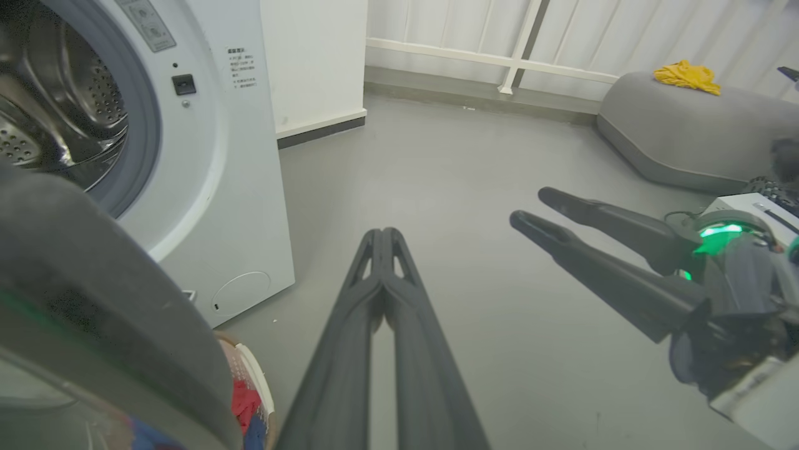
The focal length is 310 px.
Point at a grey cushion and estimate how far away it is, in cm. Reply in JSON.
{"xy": [695, 136], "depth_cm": 102.4}
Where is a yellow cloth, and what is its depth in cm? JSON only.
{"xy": [686, 75], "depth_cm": 106.4}
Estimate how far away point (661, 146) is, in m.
1.100
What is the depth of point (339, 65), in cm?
114.1
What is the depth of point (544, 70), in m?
1.516
